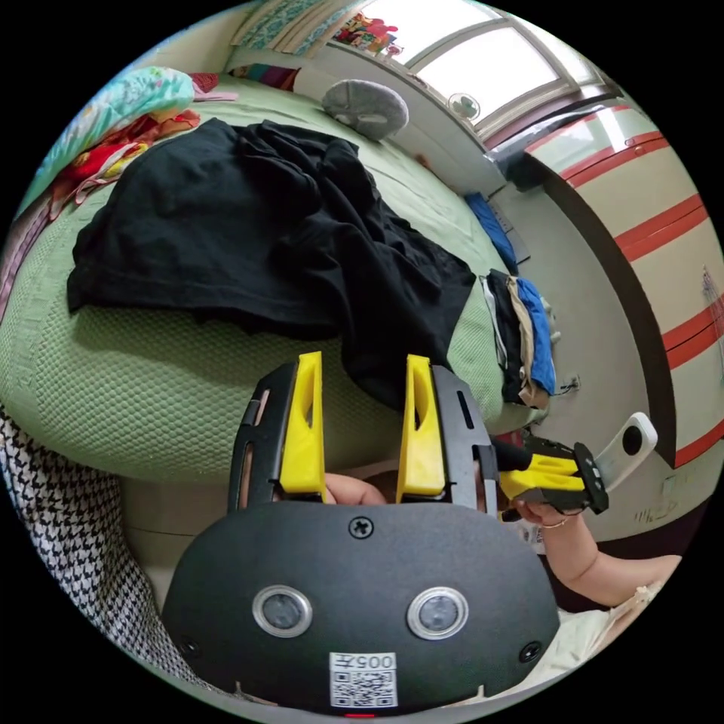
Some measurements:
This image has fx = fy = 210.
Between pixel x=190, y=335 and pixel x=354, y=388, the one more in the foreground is pixel x=190, y=335.
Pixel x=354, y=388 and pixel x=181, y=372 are 15.5 centimetres apart.
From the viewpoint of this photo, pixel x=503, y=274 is 47.9 centimetres away.
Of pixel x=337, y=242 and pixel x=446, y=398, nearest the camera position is pixel x=446, y=398.
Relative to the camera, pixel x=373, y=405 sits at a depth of 21.7 centimetres.
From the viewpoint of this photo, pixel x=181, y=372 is 12.3 centimetres away.
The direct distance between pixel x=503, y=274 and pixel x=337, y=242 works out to 53.5 centimetres.
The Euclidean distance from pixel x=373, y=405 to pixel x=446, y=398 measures 13.1 centimetres.
